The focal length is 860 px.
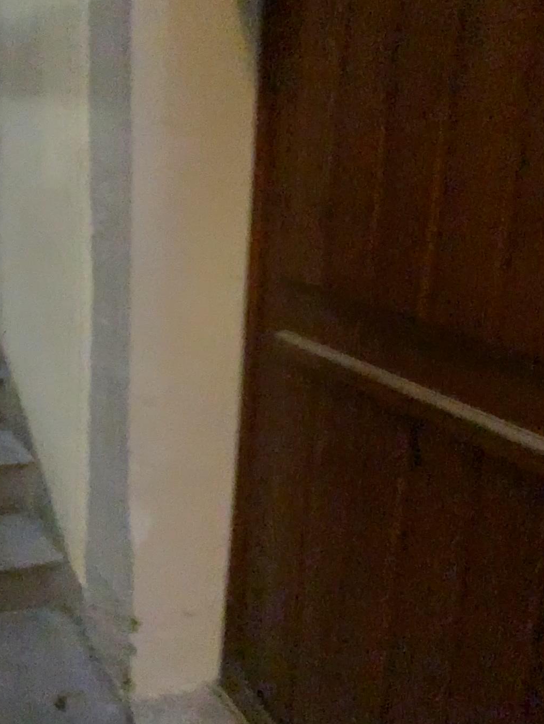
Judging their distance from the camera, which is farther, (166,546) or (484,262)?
(166,546)

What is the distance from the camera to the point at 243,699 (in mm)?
1961

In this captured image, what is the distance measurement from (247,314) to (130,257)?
28 centimetres

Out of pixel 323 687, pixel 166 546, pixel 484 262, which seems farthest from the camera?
pixel 166 546

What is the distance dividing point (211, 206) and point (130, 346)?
0.34m

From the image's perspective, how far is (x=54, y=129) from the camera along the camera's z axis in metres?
2.12

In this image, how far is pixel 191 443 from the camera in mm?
1899

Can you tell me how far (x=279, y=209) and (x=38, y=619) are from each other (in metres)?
1.31

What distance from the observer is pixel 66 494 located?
2.32 m

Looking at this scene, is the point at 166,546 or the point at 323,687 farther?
the point at 166,546

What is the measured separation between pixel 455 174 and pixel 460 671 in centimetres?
74

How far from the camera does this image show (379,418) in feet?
4.72

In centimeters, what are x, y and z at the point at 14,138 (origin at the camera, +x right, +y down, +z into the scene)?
(-75, -66, 247)

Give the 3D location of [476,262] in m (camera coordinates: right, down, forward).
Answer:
(0.29, -0.14, 1.22)

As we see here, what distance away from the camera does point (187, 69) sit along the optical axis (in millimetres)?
1691

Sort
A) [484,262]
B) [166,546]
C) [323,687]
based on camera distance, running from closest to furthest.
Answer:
[484,262], [323,687], [166,546]

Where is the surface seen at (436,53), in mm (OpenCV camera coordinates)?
(244, -459, 1266)

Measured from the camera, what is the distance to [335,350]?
156 centimetres

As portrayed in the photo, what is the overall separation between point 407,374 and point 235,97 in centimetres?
74

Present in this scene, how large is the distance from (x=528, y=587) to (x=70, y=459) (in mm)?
1405

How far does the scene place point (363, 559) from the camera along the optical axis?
151cm

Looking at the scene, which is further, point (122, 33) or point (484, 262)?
point (122, 33)

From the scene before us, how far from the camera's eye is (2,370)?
2.81 metres
